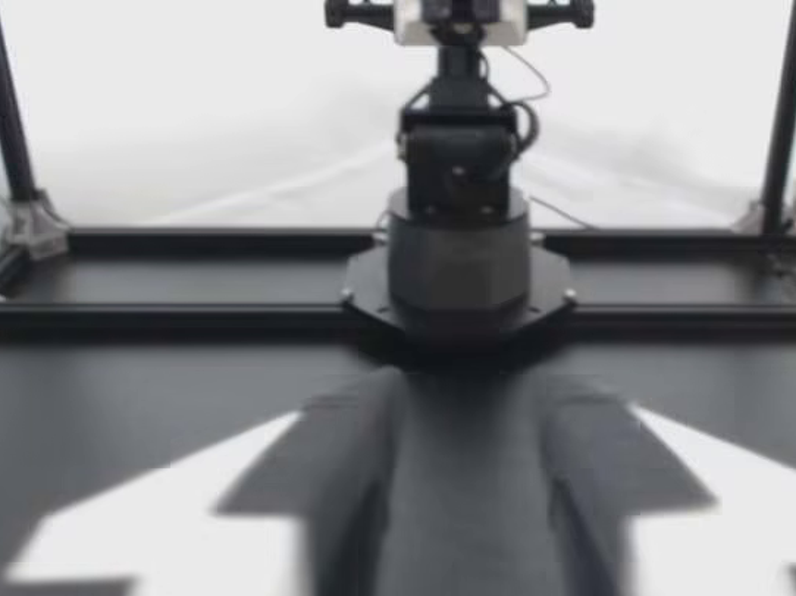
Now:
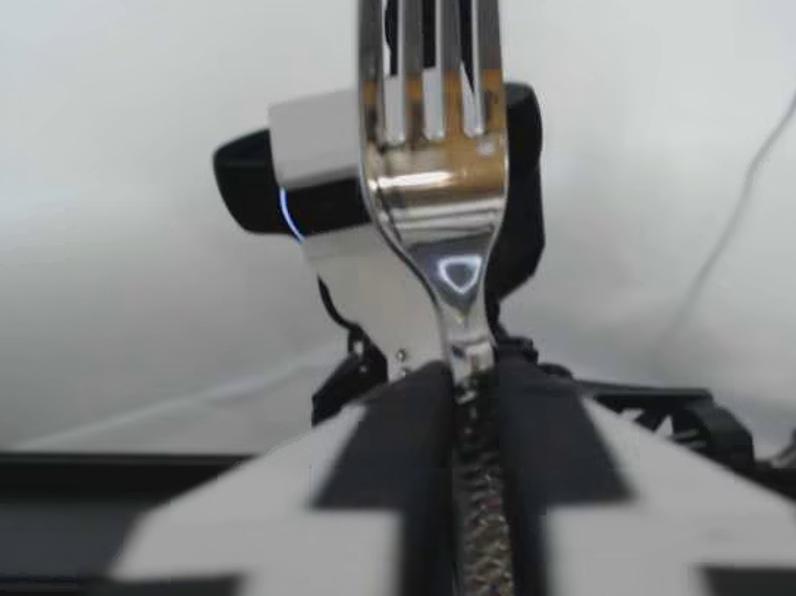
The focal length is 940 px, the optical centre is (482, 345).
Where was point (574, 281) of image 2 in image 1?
[575, 85]
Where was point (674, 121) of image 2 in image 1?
out of view
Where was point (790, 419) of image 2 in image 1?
[747, 194]
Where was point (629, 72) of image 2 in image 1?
out of view
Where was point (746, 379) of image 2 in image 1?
[714, 166]
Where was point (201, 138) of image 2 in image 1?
out of view
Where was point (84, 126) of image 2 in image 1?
out of view
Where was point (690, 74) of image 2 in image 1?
out of view
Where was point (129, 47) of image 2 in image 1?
out of view
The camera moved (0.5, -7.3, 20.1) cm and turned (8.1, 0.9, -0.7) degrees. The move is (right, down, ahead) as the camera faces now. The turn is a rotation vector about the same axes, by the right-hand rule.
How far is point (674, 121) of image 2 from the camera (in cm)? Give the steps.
Same point in image 1: out of view, so can't triangulate
Depth ≈ 71.4 cm
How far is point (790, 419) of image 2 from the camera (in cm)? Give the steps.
Same point in image 1: (747, 194)
Lens distortion: small
Without the rotation = (747, 194) rotated by (-8.1, -0.9, 0.7) degrees = (729, 332)
Shift in y = 332 - 419 = -87 px
Pixels from centre = 332 - 345 = -13 px
Depth = (focal length × move down - pixels from centre × move ahead) / shift = (940 × (-7.3) - (-13) × 20.1) / (-87) = (-6862 - (-261.3)) / (-87) = -6600.7 / (-87) = 75.9 cm
